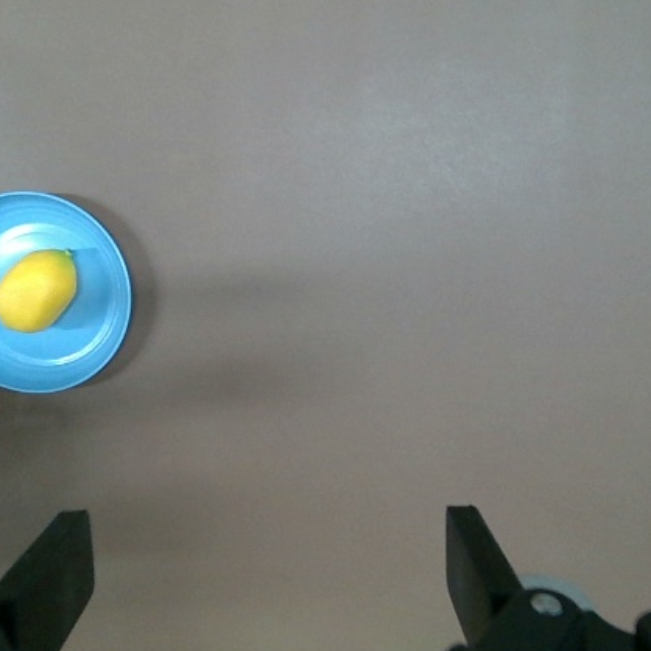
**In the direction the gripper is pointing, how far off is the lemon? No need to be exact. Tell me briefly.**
The lemon is 0.37 meters ahead.

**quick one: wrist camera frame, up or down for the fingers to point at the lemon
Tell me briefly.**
Camera frame says up.

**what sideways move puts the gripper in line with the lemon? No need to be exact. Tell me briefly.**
Looks like 0.23 meters to the left.

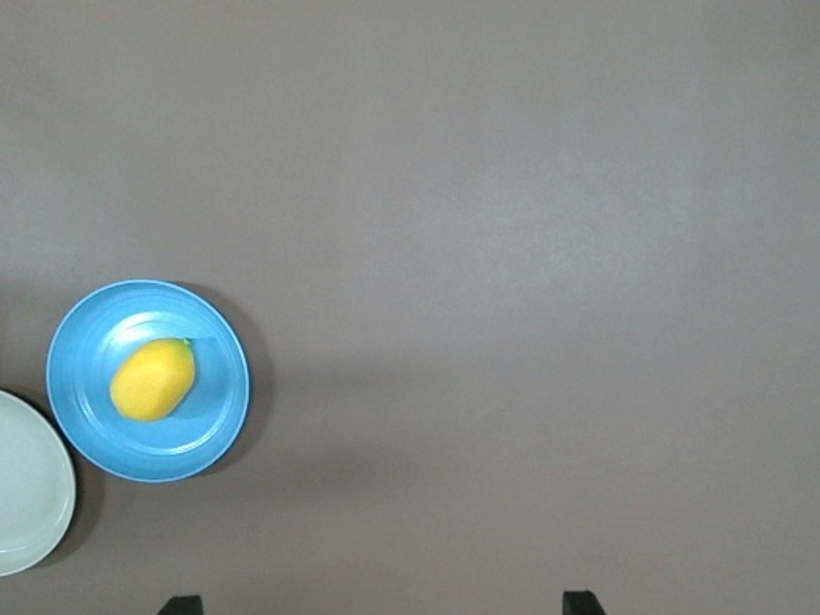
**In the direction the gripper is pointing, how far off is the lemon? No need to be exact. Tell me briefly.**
The lemon is 0.37 meters ahead.

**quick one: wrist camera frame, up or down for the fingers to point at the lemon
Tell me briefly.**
Camera frame says up.

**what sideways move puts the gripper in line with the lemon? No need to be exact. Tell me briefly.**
Looks like 0.22 meters to the left.

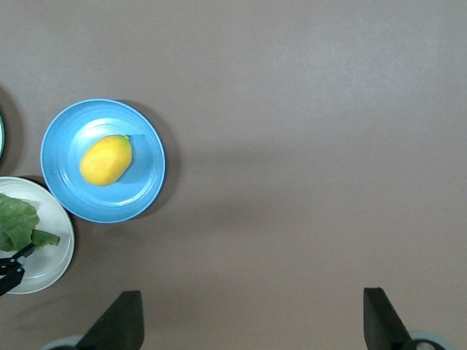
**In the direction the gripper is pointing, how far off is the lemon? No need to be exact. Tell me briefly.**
The lemon is 0.38 meters ahead.

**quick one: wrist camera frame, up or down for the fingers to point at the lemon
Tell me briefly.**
Camera frame says up.

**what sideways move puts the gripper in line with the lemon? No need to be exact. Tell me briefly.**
Looks like 0.23 meters to the left.

